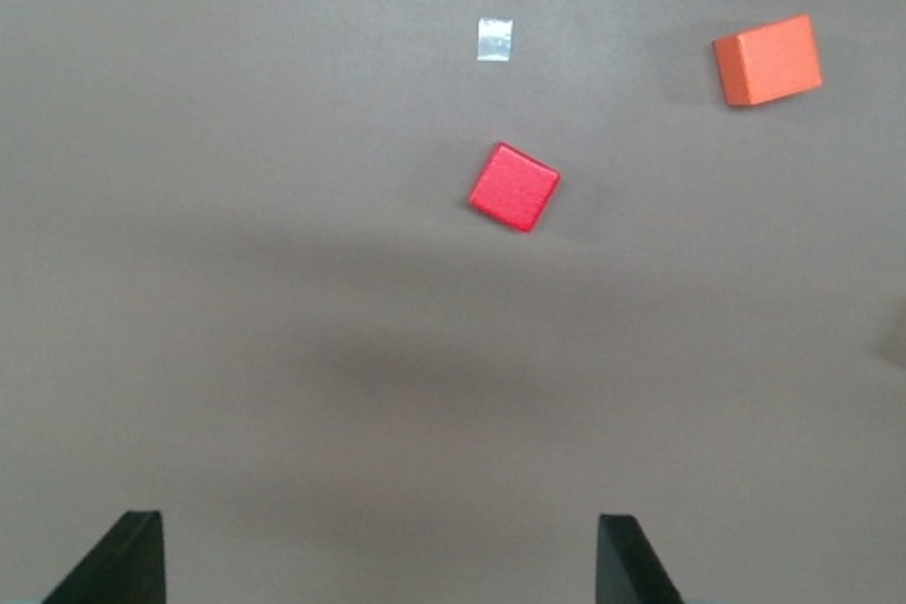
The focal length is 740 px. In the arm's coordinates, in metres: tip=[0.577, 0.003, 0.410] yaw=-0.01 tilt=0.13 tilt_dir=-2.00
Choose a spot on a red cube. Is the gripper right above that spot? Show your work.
Red cube: at (513, 187)
Going straight down, the gripper lands at: (444, 222)
Gap right in the image ≈ 0.051 m
Gap up in the image ≈ 0.030 m
Image right, in the arm's axes = (cos(yaw), sin(yaw)) = (cos(-0.01), sin(-0.01)) = (1.000, -0.010)
Image up, in the arm's axes = (-sin(yaw), cos(yaw)) = (0.010, 1.000)
Move = gap right * image right + gap up * image up = 0.051 * (1.000, -0.010) + 0.030 * (0.010, 1.000) = (0.051, 0.029) m
Goal = tip + move = (0.577, 0.003) + (0.051, 0.029) = (0.628, 0.032) m
Distance to move = sqrt(0.051^2 + 0.029^2) = 0.059 m
Lined up (within 0.02 m)? 0.059 >= 0.02, so no
